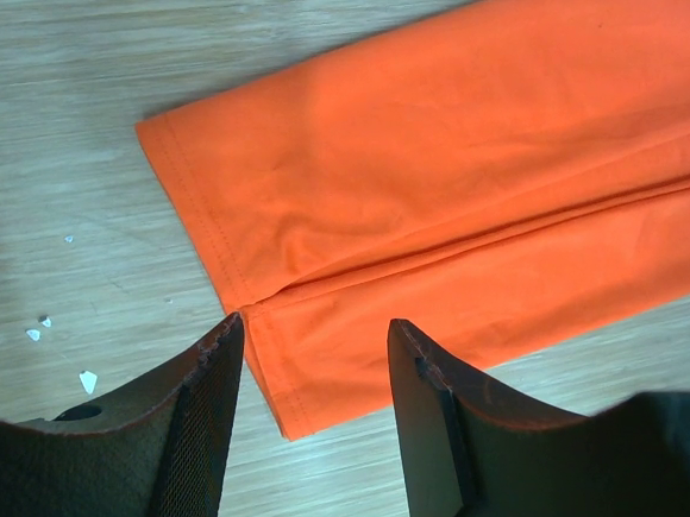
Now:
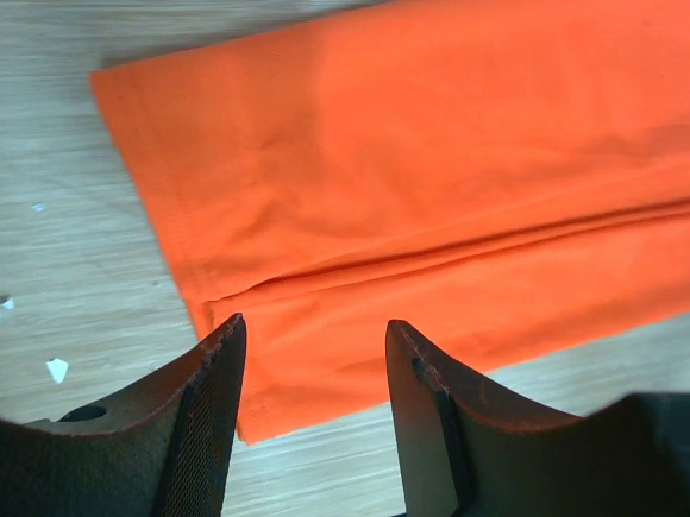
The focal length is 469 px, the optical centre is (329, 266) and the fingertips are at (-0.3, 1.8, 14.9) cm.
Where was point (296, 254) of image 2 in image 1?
[315, 258]
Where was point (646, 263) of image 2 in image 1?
[651, 242]
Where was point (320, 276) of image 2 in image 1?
[339, 277]
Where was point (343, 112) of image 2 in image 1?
[337, 132]
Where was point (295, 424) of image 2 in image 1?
[333, 419]
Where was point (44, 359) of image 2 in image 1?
[77, 372]
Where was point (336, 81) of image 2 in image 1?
[328, 108]
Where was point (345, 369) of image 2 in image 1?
[372, 364]
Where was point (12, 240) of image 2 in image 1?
[49, 267]
